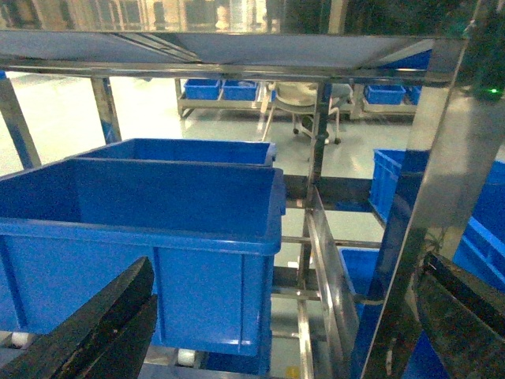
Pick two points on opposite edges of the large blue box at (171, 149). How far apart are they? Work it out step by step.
Actual size ≈ 47.2 cm
Edge pixels: (103, 146), (275, 154)
Size in pixels = √((275 - 103)² + (154 - 146)²) = 172 px
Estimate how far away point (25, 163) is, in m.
0.98
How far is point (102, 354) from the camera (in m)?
0.07
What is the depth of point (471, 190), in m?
0.20
